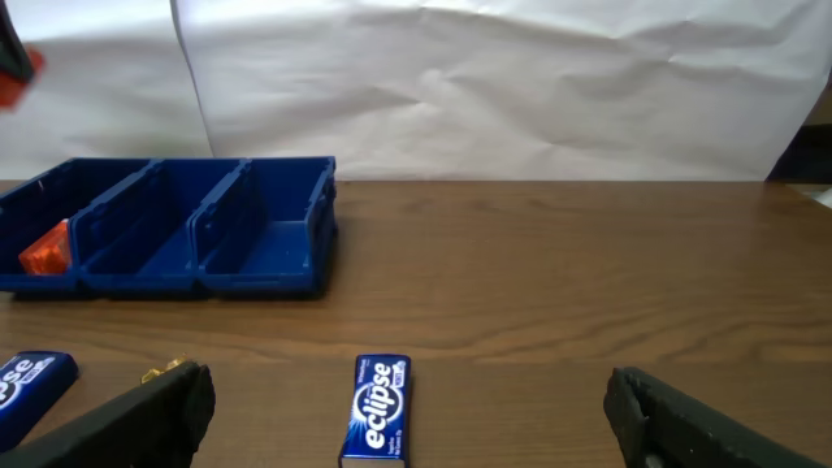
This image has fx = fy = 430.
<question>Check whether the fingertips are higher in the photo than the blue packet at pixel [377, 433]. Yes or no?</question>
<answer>yes</answer>
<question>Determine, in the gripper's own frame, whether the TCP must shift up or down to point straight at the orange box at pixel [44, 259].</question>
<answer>down</answer>
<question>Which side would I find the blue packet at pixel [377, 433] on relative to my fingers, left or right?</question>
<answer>left</answer>
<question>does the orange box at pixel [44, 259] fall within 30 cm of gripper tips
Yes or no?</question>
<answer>no</answer>
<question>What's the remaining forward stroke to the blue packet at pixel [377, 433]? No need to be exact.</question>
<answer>4 in</answer>
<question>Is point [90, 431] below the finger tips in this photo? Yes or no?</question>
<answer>yes</answer>
